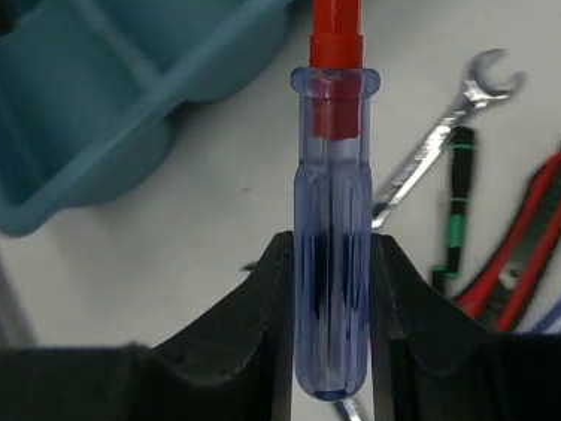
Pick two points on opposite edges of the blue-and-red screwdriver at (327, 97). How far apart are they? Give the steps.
Physical size: about 1.6 cm
Edge pixels: (300, 97), (369, 97)
Apparent size = 369 - 300 = 69 px
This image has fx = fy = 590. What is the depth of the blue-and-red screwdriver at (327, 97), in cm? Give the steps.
Distance = focal length * physical size / apparent size = 590 * 1.6 / 69 = 13.7 cm
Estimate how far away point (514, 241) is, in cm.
34.8
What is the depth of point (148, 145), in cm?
40.7
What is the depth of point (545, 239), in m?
0.342
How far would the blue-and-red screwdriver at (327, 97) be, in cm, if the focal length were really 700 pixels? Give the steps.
Distance = focal length * physical size / apparent size = 700 * 1.6 / 69 = 16.2 cm
